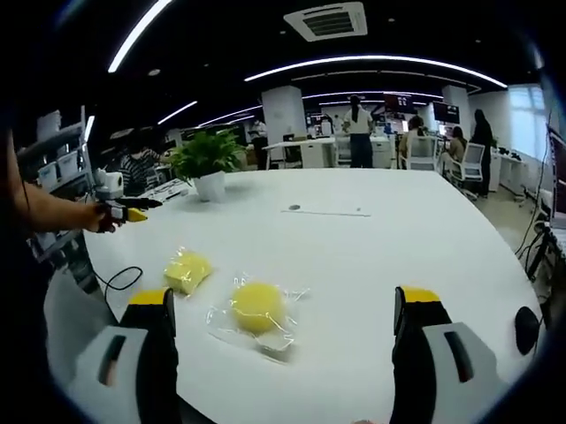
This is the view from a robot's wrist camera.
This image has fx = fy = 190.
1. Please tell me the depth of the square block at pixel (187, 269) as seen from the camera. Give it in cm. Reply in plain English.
The camera is separated from the square block at pixel (187, 269) by 33.0 centimetres.
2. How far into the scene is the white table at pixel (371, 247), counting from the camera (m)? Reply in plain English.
Along the camera's viewing axis, the white table at pixel (371, 247) is 0.376 metres out.
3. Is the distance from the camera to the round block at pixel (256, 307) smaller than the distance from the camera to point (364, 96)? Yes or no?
yes
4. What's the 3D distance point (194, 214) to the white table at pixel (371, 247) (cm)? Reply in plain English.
The straight-line distance between point (194, 214) and the white table at pixel (371, 247) is 67.2 centimetres.
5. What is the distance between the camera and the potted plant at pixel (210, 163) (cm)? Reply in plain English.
The camera sees the potted plant at pixel (210, 163) at a depth of 76.3 centimetres.
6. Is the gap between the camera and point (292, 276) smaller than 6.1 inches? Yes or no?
no
